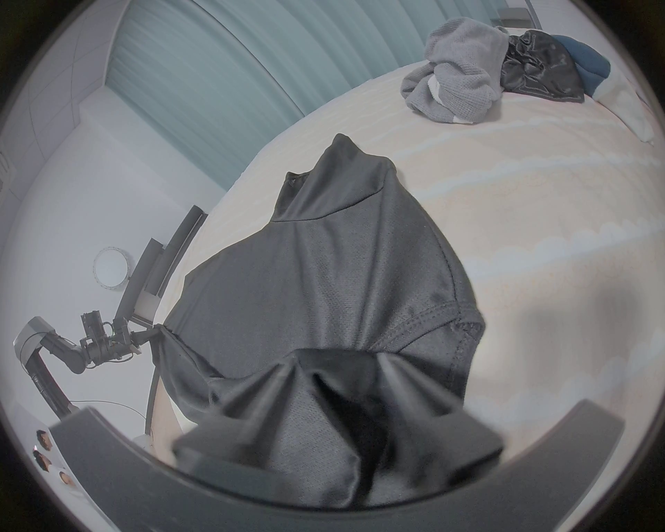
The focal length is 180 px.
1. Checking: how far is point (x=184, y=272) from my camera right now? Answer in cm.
Its depth is about 56.8cm.
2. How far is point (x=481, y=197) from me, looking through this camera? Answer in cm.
Looks like 10.1cm.
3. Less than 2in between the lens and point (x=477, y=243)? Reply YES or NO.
NO.
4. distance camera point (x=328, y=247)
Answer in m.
That's 0.159m.
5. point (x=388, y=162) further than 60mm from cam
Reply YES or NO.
YES.
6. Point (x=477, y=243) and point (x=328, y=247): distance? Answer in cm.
Best guess: 11.5cm.
